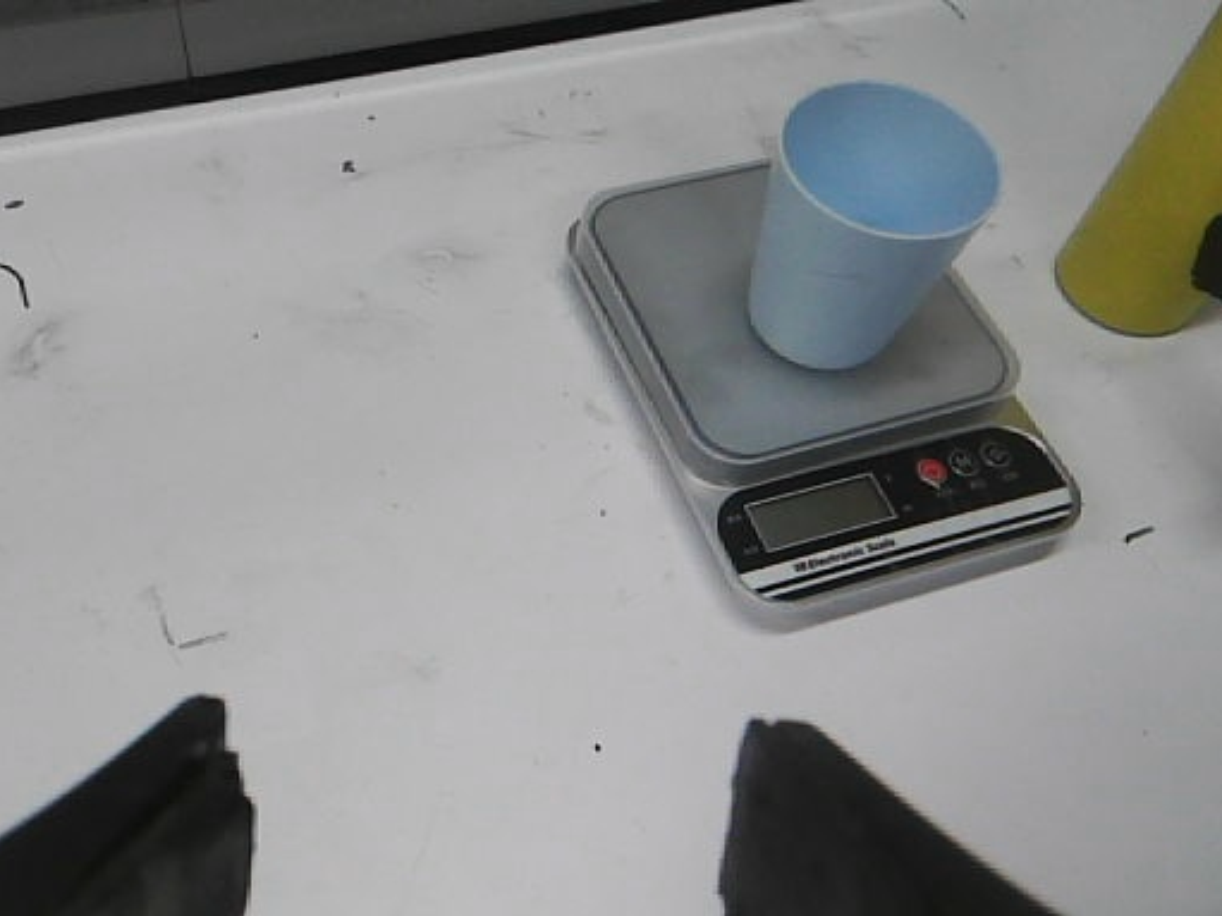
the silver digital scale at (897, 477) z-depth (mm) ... 447
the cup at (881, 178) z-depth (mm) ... 435
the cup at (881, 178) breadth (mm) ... 69
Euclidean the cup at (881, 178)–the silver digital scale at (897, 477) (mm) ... 111
